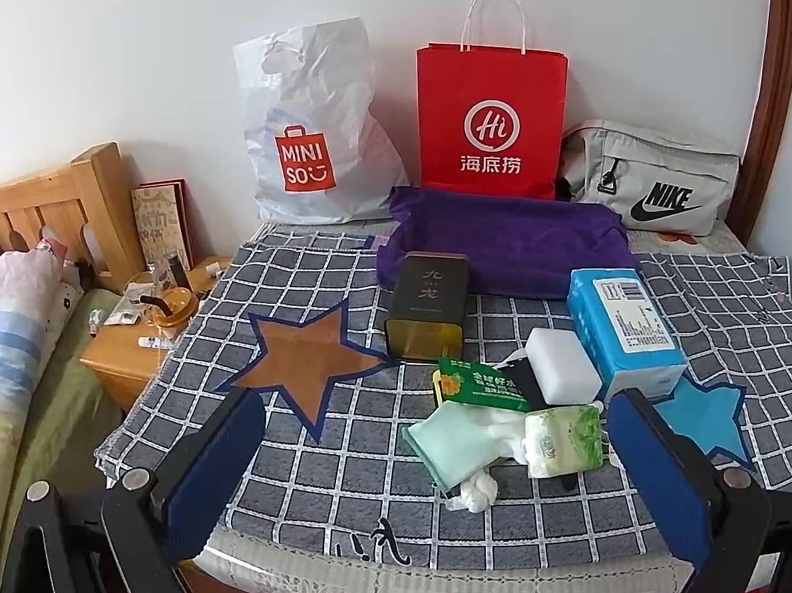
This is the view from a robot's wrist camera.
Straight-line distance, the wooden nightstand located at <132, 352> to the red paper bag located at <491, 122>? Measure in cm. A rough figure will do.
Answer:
Close to 78 centimetres.
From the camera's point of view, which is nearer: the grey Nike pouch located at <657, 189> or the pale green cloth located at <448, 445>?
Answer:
The pale green cloth is nearer.
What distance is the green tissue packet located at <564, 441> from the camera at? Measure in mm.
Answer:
Roughly 299 millimetres.
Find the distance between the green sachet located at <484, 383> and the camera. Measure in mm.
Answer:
Depth: 354 millimetres.
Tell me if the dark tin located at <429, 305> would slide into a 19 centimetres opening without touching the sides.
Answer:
Yes.
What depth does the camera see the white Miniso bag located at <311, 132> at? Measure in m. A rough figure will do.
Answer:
The depth is 0.52 metres.
